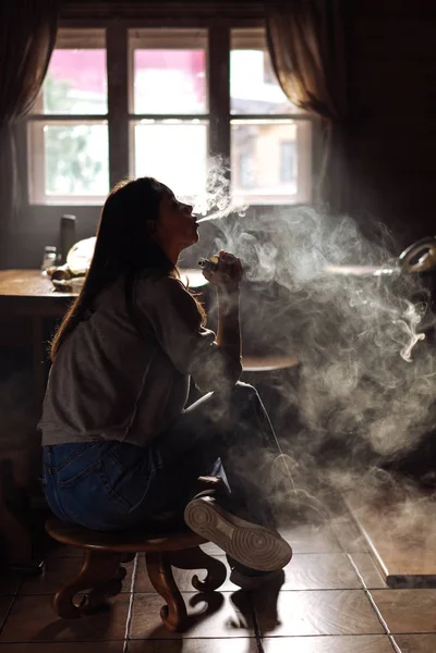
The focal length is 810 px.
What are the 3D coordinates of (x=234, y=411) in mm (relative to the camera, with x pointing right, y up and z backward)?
(47, -240, -2271)

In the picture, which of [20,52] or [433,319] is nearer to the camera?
[433,319]

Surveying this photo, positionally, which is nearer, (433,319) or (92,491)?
(92,491)

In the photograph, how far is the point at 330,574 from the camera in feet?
8.91

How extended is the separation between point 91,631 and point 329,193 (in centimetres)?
330

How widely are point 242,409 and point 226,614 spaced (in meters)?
0.63

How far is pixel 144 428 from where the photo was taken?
2.14 metres

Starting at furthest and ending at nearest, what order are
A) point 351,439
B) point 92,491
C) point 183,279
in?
1. point 351,439
2. point 183,279
3. point 92,491

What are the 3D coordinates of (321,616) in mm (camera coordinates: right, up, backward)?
(304, -857, -2387)

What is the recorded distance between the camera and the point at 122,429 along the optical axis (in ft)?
6.97

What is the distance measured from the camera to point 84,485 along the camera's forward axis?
2.14 metres

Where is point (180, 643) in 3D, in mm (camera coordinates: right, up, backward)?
(-103, -870, -2217)

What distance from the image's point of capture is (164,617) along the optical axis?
7.63 feet

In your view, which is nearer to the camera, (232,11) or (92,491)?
(92,491)

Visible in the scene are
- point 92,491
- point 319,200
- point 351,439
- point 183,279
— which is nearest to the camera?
point 92,491

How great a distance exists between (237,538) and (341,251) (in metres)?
3.15

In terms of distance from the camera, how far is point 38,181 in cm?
507

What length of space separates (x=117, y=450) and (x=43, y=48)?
334 cm

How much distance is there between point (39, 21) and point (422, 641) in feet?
13.0

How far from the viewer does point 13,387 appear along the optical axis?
3.21 m

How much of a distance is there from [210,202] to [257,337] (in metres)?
1.38

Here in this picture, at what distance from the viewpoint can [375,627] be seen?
2.31 metres

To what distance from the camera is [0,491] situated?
108 inches
